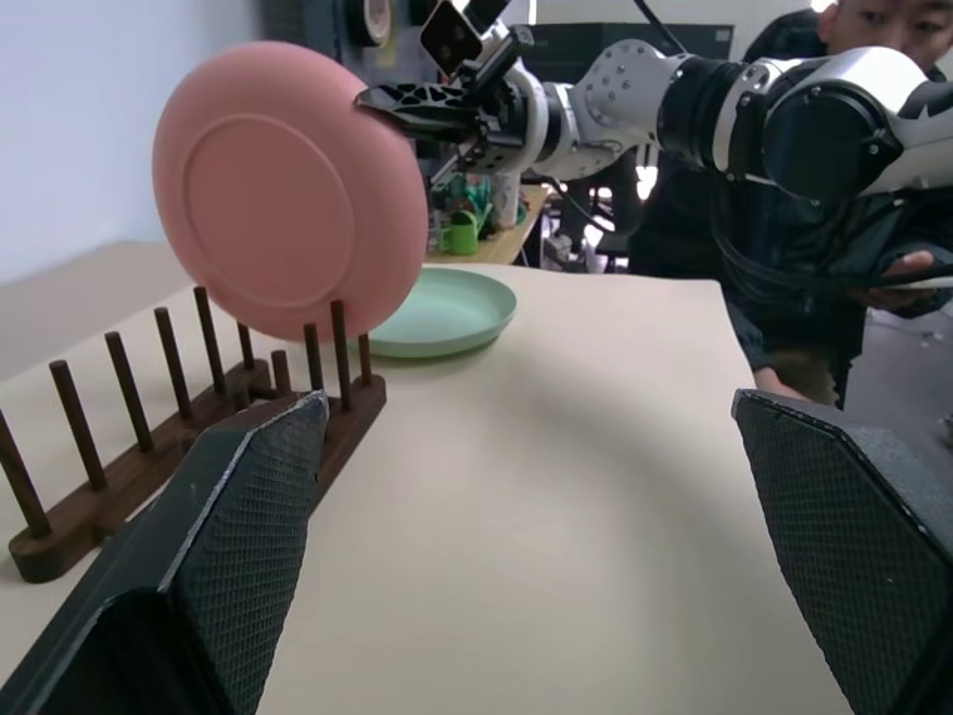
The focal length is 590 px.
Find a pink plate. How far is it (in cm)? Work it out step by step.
Position in the image: (292, 200)
Endpoints: (195, 72), (383, 320)
Span in pixels = √((383 - 195)² + (320 - 72)²) = 311 px
Actual span ≈ 17.8 cm
Distance = focal length × actual span / span in pixels = 590 × 17.8 / 311 = 33.8 cm
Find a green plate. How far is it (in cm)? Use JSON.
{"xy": [454, 312], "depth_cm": 59.5}
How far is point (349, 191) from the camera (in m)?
0.339
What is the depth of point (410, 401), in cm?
44.3
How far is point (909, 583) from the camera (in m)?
0.062
